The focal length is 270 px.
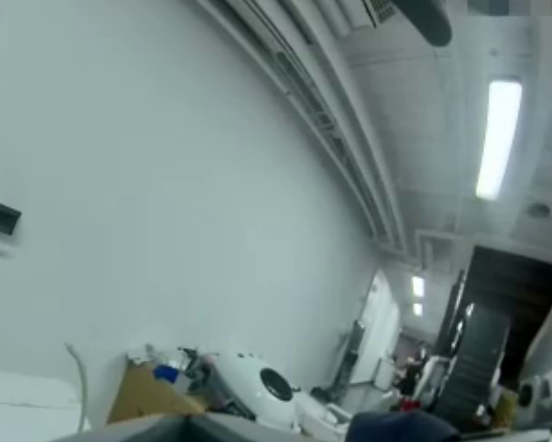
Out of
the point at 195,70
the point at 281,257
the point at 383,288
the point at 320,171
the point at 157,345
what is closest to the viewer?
the point at 157,345

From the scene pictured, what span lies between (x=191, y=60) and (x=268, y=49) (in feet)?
2.193

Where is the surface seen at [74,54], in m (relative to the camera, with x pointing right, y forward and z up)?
(-0.748, 0.868, 0.747)

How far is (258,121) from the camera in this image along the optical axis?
1.824 metres

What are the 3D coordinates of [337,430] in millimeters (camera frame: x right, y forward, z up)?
(506, 1545, -1346)

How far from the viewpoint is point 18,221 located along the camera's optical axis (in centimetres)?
72.1

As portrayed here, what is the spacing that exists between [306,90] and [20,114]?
191.3 centimetres

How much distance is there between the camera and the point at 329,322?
10.504 ft

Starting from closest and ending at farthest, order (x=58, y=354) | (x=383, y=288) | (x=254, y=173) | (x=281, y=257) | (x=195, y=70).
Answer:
(x=58, y=354) → (x=195, y=70) → (x=254, y=173) → (x=281, y=257) → (x=383, y=288)

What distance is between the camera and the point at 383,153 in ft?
8.267

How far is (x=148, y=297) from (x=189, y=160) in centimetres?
74.4

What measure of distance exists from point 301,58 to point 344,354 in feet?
12.301

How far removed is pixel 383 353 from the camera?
230.63 inches

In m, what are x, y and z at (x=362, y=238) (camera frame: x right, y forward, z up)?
(1.124, 3.687, -0.199)

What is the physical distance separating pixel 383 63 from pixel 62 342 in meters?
2.643

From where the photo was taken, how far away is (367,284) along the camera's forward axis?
169.20 inches

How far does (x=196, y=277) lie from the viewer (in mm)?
1453

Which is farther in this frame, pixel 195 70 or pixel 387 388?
pixel 387 388

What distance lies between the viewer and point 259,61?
1.701 metres

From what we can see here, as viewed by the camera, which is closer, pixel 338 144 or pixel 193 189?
pixel 193 189

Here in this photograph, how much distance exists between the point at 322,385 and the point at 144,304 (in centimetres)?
334.2

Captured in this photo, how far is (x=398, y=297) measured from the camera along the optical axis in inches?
221.36

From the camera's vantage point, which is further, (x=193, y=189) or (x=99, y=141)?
(x=193, y=189)
